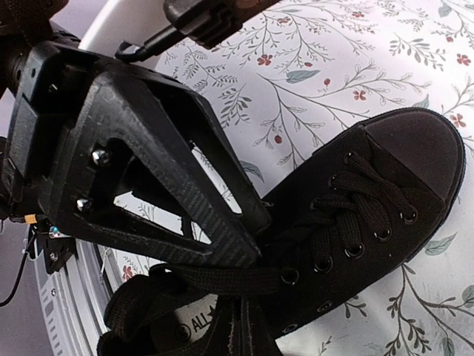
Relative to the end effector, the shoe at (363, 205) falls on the right.
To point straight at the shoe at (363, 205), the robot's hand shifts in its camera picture up.
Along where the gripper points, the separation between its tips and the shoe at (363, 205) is 3.1 centimeters.
